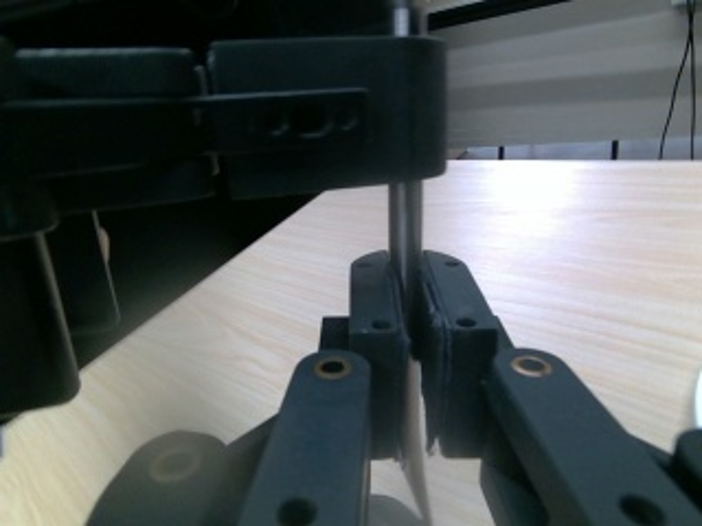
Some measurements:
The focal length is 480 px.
Q1. From where the camera sits, does point (161, 338) lie nearer than point (95, 496)? (yes/no)
A1. No.

Q2. At what distance from the camera does point (275, 397) appear?
A2. The distance between the lens and point (275, 397) is 33 cm.

Q3. Would point (573, 237) be farther from the viewpoint than point (391, 296)? (yes/no)
A3. Yes.

Q4. Given point (692, 95) and point (86, 386), return the one closer to the camera.
A4. Depth-wise, of point (692, 95) and point (86, 386), the nearer is point (86, 386).

